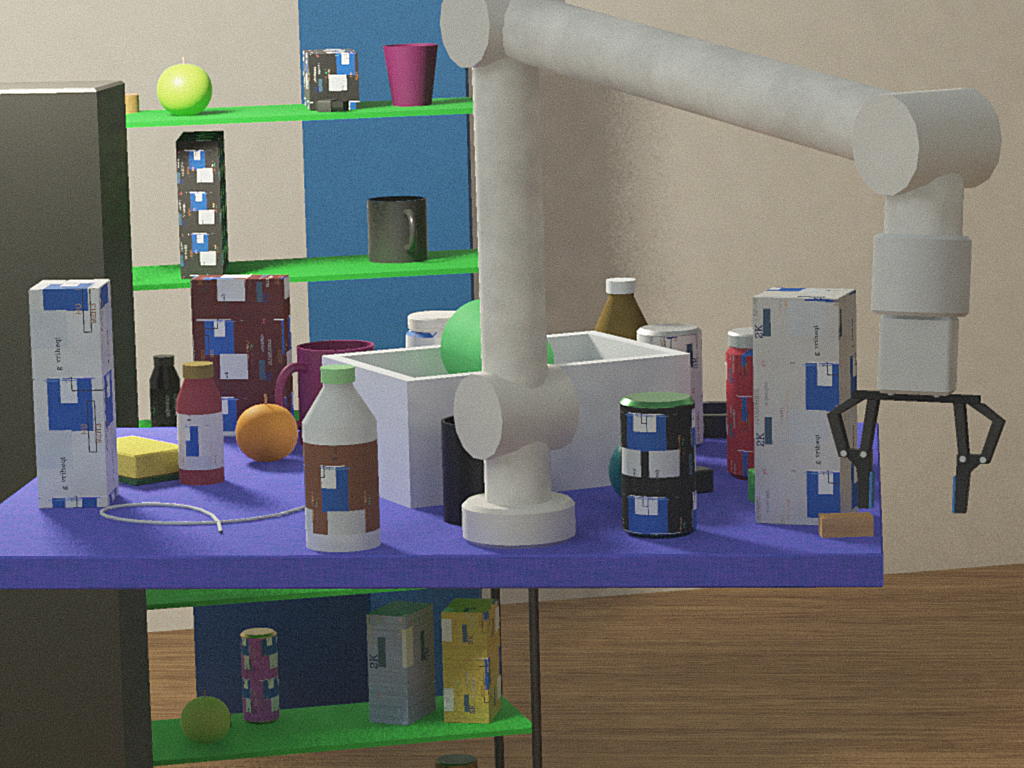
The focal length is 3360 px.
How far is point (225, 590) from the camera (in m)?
4.771
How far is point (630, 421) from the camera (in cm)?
294.8
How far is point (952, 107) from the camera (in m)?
2.496
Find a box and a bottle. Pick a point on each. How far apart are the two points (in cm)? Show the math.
Box: pixel (243, 338), depth ≈ 354.0 cm
Bottle: pixel (200, 426), depth ≈ 326.6 cm
Difference in the image plane ≈ 9.1 cm
Depth difference = 354.0 − 326.6 = 27.4 cm
Straight-line distance = √(difference in the image plane² + depth difference²) = √(9.1² + 27.4²) = 28.9 cm
